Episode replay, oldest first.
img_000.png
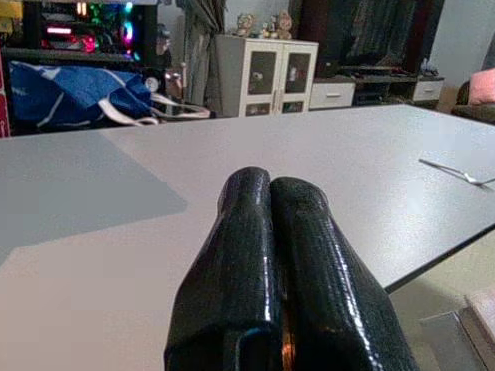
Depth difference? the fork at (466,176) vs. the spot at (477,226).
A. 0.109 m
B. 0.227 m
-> B. 0.227 m
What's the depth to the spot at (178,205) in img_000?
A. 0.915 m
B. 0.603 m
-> B. 0.603 m
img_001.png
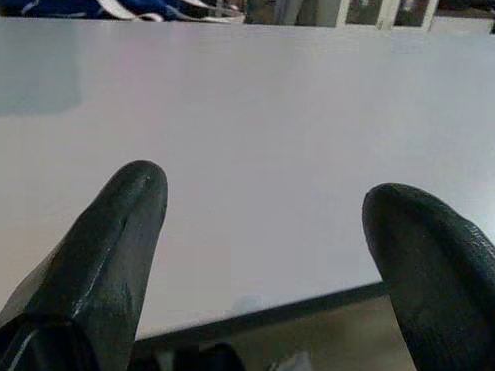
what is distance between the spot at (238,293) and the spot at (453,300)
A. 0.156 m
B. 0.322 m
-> A. 0.156 m
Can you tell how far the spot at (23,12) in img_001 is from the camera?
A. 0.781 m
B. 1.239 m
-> A. 0.781 m
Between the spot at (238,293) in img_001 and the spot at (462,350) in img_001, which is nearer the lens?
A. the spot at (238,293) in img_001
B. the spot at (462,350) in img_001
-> B. the spot at (462,350) in img_001
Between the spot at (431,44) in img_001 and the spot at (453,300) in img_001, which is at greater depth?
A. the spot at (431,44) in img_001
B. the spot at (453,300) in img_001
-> A. the spot at (431,44) in img_001
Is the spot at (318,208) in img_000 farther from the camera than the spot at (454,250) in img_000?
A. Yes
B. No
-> B. No
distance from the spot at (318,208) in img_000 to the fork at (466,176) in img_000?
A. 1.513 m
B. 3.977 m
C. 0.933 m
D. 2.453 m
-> C. 0.933 m
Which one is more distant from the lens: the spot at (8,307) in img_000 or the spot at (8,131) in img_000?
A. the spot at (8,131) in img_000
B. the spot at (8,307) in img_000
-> A. the spot at (8,131) in img_000
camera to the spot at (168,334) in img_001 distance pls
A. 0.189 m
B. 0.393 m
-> A. 0.189 m
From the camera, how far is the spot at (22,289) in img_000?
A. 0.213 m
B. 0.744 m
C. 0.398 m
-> C. 0.398 m
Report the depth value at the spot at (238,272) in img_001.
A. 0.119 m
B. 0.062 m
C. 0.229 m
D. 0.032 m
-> C. 0.229 m
